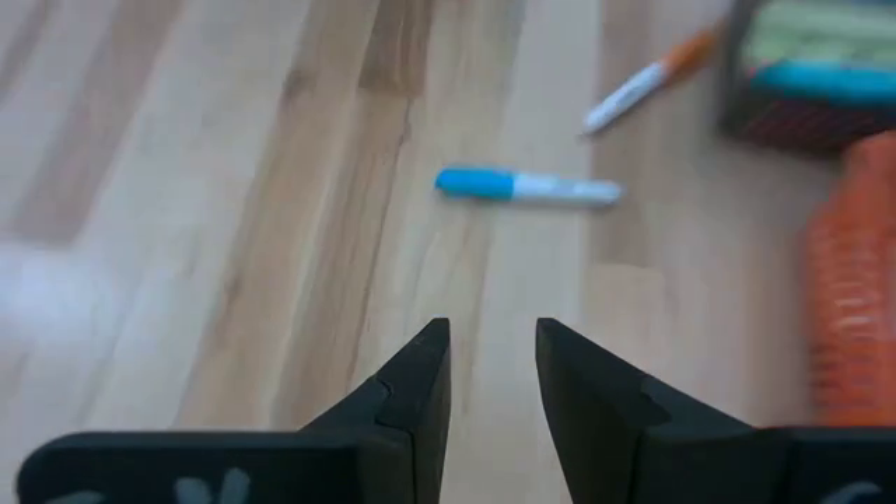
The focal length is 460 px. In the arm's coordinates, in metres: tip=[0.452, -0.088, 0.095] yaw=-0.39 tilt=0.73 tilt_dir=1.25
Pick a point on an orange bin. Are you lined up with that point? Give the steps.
Orange bin: at (850, 252)
Going straight down, the gripper lands at: (486, 376)
Gap right in the image ≈ 0.136 m
Gap up in the image ≈ 0.041 m
Image right, in the arm's axes = (cos(yaw), sin(yaw)) = (cos(-0.39), sin(-0.39)) = (0.925, -0.380)
Image up, in the arm's axes = (-sin(yaw), cos(yaw)) = (0.380, 0.925)
Move = gap right * image right + gap up * image up = 0.136 * (0.925, -0.380) + 0.041 * (0.380, 0.925) = (0.141, -0.014) m
New position = tip + move = (0.452, -0.088) + (0.141, -0.014) = (0.593, -0.102) m
Distance to move = sqrt(0.141^2 + (-0.014)^2) = 0.142 m
Lined up (within 0.02 m)? 0.142 >= 0.02, so no
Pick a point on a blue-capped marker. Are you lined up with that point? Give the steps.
Blue-capped marker: at (465, 181)
Going straight down, the gripper lands at: (486, 376)
Gap right in the image ≈ -0.008 m
Gap up in the image ≈ 0.091 m
Image right, in the arm's axes = (cos(yaw), sin(yaw)) = (cos(-0.39), sin(-0.39)) = (0.925, -0.380)
Image up, in the arm's axes = (-sin(yaw), cos(yaw)) = (0.380, 0.925)
Move = gap right * image right + gap up * image up = -0.008 * (0.925, -0.380) + 0.091 * (0.380, 0.925) = (0.027, 0.087) m
New position = tip + move = (0.452, -0.088) + (0.027, 0.087) = (0.479, -0.001) m
Distance to move = sqrt(0.027^2 + 0.087^2) = 0.091 m
Lined up (within 0.02 m)? 0.091 >= 0.02, so no
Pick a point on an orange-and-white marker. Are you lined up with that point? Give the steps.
Orange-and-white marker: at (689, 56)
Going straight down, the gripper lands at: (486, 376)
Gap right in the image ≈ 0.109 m
Gap up in the image ≈ 0.159 m
Image right, in the arm's axes = (cos(yaw), sin(yaw)) = (cos(-0.39), sin(-0.39)) = (0.925, -0.380)
Image up, in the arm's axes = (-sin(yaw), cos(yaw)) = (0.380, 0.925)
Move = gap right * image right + gap up * image up = 0.109 * (0.925, -0.380) + 0.159 * (0.380, 0.925) = (0.161, 0.106) m
New position = tip + move = (0.452, -0.088) + (0.161, 0.106) = (0.613, 0.018) m
Distance to move = sqrt(0.161^2 + 0.106^2) = 0.193 m
Lined up (within 0.02 m)? 0.193 >= 0.02, so no
